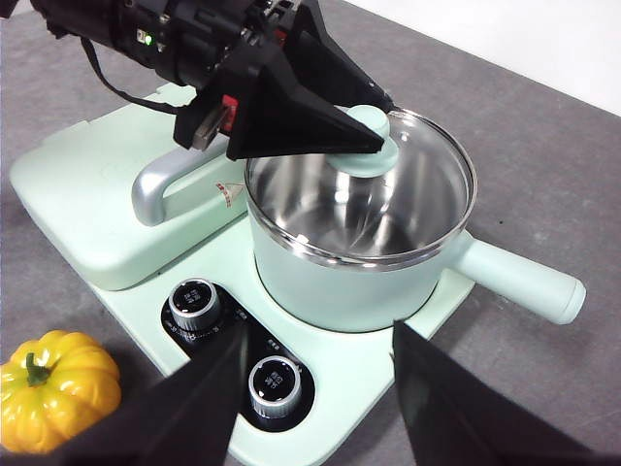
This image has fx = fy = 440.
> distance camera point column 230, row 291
34.0cm
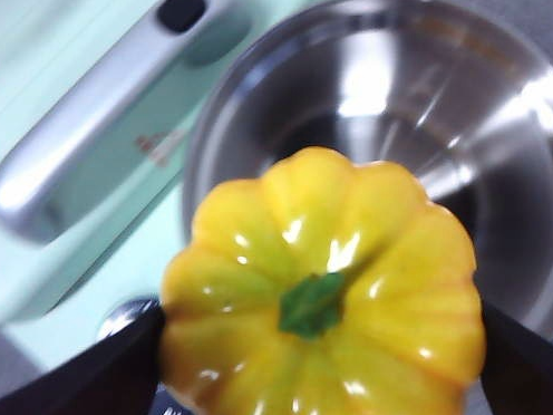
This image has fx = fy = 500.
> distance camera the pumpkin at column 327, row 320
10.8cm
